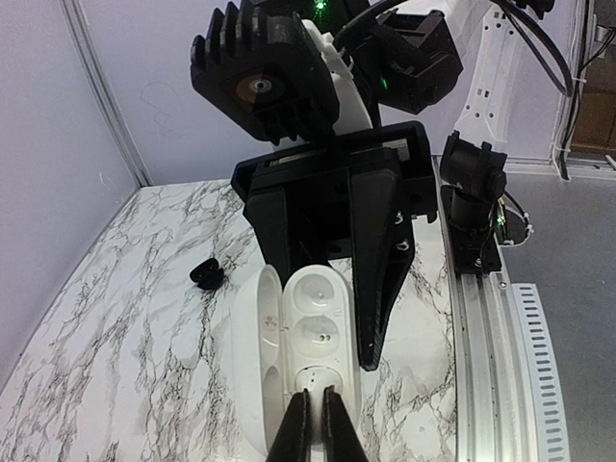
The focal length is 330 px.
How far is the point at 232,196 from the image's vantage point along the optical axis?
638 millimetres

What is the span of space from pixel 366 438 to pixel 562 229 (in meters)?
0.441

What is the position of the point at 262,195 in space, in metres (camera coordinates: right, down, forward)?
(-0.023, -0.019, 0.145)

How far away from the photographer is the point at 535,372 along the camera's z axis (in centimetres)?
28.6

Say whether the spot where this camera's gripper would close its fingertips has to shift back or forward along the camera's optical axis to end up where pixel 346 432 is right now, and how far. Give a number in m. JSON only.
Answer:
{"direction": "back", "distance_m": 0.024}

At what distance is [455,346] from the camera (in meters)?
0.336

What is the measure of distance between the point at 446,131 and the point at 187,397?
2.059ft

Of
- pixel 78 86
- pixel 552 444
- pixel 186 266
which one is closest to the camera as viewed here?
pixel 552 444

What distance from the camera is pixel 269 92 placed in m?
0.094

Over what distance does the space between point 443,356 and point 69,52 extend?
3.022 ft

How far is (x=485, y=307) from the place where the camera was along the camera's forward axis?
366mm

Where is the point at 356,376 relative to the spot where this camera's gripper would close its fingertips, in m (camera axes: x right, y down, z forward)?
(0.014, -0.005, 0.013)

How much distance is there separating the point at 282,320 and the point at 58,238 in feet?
2.284

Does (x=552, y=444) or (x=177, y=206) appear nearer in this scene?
(x=552, y=444)

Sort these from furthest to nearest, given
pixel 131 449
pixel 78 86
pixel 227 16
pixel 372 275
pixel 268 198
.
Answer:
pixel 78 86, pixel 131 449, pixel 268 198, pixel 372 275, pixel 227 16

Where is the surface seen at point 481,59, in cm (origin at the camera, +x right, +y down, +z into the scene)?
(20.6, -21.9, 32.1)

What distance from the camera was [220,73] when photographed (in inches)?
3.22

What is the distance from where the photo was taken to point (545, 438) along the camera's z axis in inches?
9.09

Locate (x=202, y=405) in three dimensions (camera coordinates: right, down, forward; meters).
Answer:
(-0.130, 0.197, 0.331)

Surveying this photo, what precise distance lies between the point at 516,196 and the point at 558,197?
92 millimetres

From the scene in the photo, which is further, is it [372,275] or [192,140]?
[192,140]

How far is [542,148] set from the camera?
547mm

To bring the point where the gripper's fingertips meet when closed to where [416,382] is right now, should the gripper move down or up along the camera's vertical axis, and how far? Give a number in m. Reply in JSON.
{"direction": "down", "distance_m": 0.102}

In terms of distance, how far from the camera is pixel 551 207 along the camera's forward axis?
466mm

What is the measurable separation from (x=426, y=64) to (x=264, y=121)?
15.2cm

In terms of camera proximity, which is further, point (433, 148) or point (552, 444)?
point (433, 148)

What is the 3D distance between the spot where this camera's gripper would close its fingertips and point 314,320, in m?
0.030
